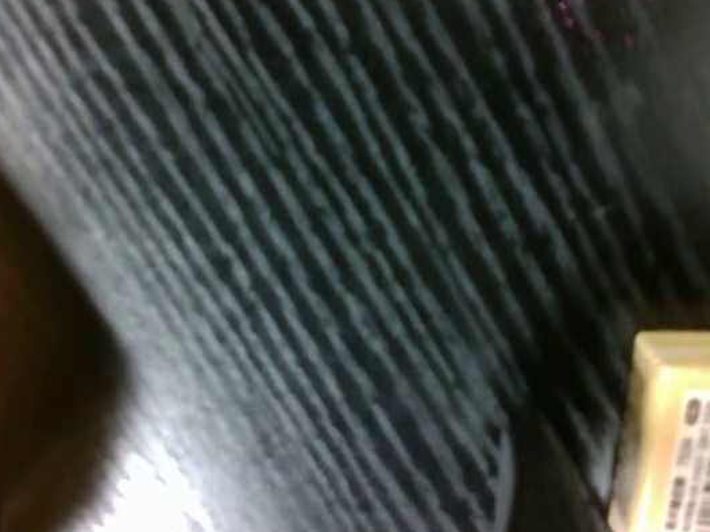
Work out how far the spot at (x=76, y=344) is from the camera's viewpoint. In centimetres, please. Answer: 11.9 centimetres
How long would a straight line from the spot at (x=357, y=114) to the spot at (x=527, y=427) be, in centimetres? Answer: 4.8 centimetres
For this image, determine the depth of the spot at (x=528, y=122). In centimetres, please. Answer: 10.2 centimetres
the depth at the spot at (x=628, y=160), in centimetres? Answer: 10.3 centimetres
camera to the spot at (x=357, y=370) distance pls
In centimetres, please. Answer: 11.6 centimetres
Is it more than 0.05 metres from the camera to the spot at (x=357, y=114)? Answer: Yes
